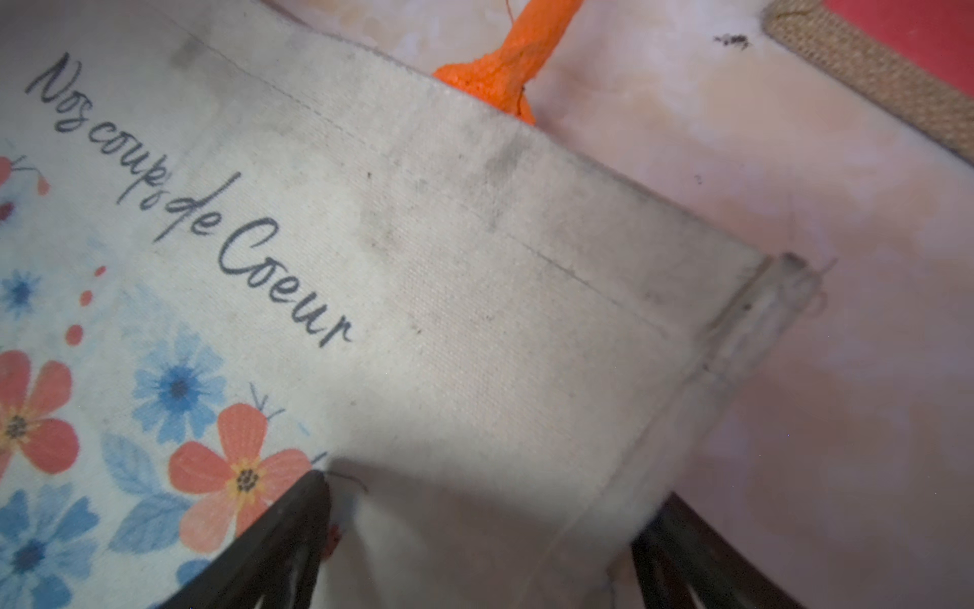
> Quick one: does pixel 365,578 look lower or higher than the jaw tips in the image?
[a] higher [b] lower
[b]
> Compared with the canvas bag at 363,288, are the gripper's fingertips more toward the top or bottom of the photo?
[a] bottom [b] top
[a]
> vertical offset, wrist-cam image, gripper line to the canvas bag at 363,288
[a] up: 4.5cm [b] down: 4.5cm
[a]
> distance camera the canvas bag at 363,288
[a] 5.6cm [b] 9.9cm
[b]
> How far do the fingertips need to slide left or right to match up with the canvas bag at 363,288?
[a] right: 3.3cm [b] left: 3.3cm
[b]
